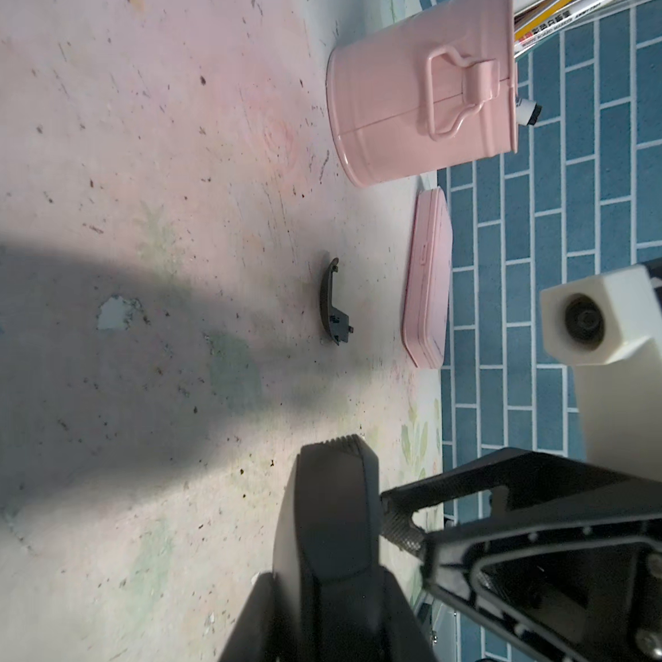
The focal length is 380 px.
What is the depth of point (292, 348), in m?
0.221
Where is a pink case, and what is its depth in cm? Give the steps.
Position in the image: (430, 249)
Edge pixels: (421, 367), (434, 188)
Size in pixels = √((434 − 421)² + (367 − 188)²) = 179 px
True size ≈ 19.6 cm
Depth = focal length × true size / size in pixels = 380 × 19.6 / 179 = 41.6 cm
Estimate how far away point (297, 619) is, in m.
0.067
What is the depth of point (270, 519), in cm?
20.2
